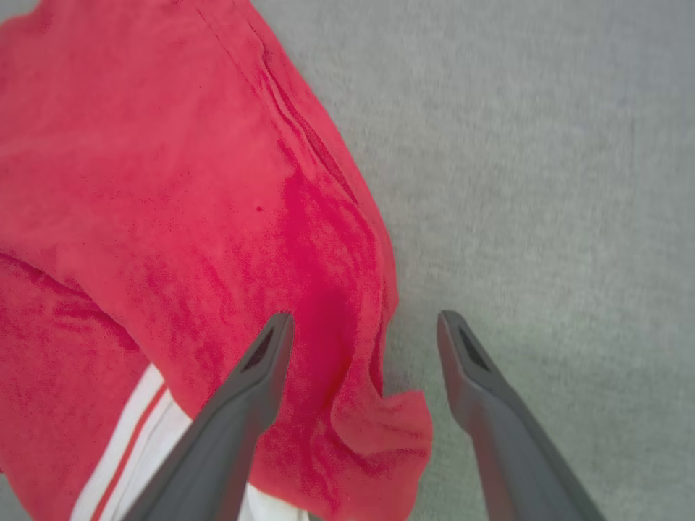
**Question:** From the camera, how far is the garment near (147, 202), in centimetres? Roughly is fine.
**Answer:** 18 centimetres.

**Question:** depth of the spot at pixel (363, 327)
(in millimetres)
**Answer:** 142 millimetres.

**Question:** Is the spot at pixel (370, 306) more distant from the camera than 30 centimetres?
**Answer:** No.

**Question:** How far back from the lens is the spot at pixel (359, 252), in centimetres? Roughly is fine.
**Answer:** 15 centimetres.

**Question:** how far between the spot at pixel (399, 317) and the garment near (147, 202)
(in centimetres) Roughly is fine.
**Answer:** 13 centimetres.

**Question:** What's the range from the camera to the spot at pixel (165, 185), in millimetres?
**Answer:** 177 millimetres.

